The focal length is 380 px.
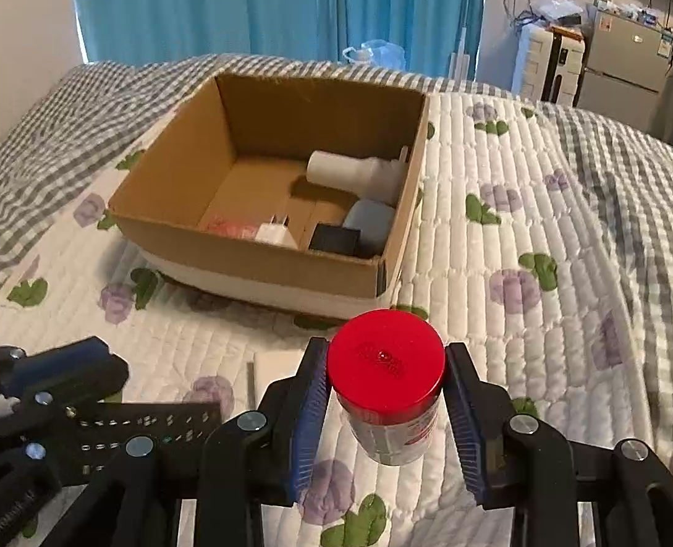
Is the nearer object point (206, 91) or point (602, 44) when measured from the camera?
point (206, 91)

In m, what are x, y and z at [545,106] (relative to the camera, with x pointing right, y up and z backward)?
(0.306, 0.249, -0.467)

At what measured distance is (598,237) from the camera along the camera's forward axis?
0.255 meters

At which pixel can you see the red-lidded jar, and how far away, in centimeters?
(387, 371), 10.5 centimeters

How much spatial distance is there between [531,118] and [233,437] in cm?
50.9

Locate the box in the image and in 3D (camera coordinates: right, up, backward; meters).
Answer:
(240, 263), at (-0.065, 0.006, -0.252)

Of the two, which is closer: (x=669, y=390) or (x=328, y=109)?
(x=669, y=390)

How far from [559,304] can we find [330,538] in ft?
0.750

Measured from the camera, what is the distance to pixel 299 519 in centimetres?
20.8

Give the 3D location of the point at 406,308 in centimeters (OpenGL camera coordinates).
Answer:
(5.6, -2.8, -30.1)

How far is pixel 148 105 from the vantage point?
528mm

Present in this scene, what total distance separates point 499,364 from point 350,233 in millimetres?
154

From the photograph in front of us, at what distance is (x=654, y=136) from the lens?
4.490ft

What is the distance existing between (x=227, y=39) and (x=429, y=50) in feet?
3.888

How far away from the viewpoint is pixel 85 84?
0.687m

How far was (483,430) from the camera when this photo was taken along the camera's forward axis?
0.241 feet

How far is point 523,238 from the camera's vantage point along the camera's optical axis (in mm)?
312

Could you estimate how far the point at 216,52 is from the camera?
4.232 feet

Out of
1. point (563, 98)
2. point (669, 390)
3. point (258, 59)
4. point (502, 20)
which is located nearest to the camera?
point (669, 390)
